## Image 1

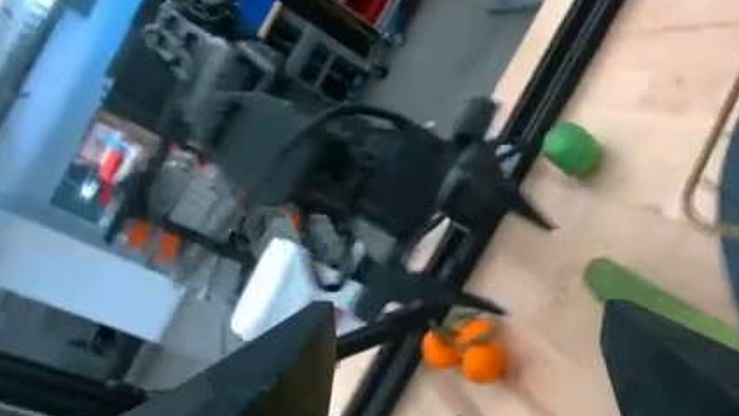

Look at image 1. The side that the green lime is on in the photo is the right.
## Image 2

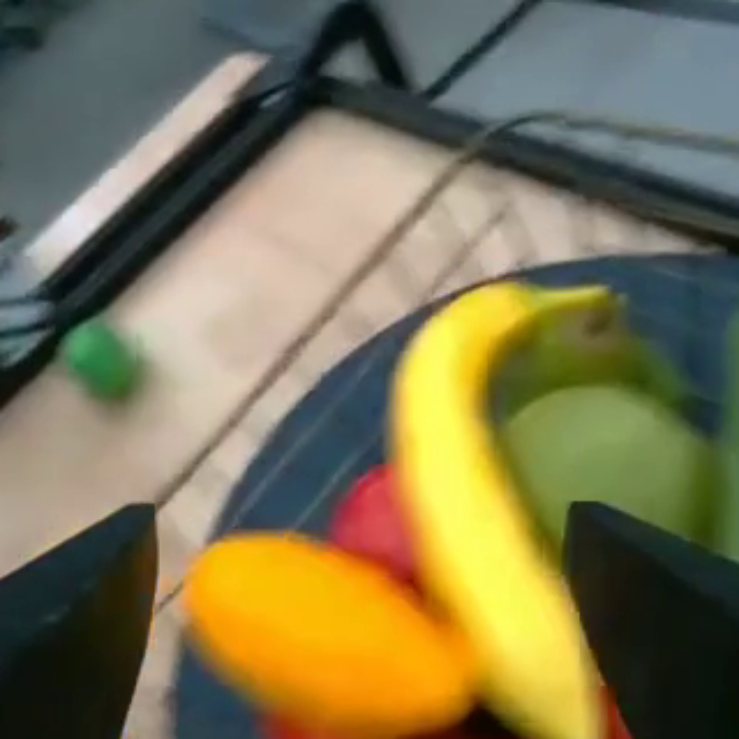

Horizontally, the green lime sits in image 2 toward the left.
